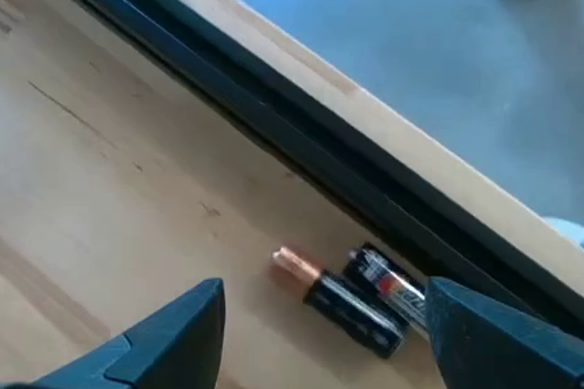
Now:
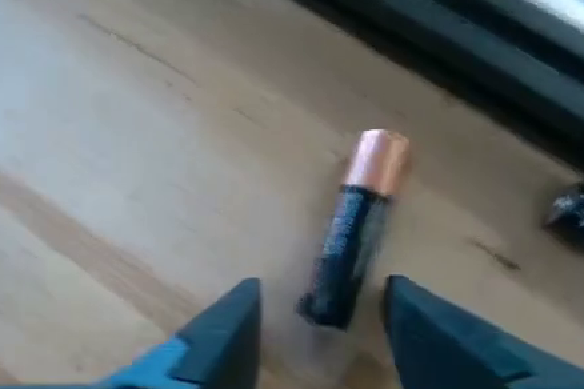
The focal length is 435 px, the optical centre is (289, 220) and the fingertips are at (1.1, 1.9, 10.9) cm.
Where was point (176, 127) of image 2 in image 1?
[92, 175]
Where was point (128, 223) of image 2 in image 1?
[46, 245]
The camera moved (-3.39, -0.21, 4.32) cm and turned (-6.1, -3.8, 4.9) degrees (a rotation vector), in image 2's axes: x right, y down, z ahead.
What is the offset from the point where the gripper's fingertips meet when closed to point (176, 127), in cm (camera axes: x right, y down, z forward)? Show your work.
Match in image 1: (92, 175)
Lens distortion: small
Without the rotation = (92, 175) rotated by (6.1, 3.8, -4.9) degrees = (118, 145)
Shift in x = 118 − 176 = -58 px
Pixels from centre = 118 − 289 = -171 px
Depth = (focal length × move right − pixels from centre × move ahead) ÷ shift = (435 × (-3.39) − (-171) × 4.32) ÷ (-58) = (-1474.65 − (-738.72)) ÷ (-58) = -735.93 ÷ (-58) = 12.7 cm
Right of the camera = (x − centre x) × depth ÷ focal length = (176 − 289) × 12.7 ÷ 435 = -3.3 cm
Down from the camera = (y − centre y) × depth ÷ focal length = (127 − 220) × 12.7 ÷ 435 = -2.7 cm
From the fingertips = (right, down, depth) − fingertips = (-3.3, -2.7, 12.7) − (1.1, 1.9, 10.9) = (-4.4, -4.6, 1.8) cm
Is that point where the fingertips would close? no
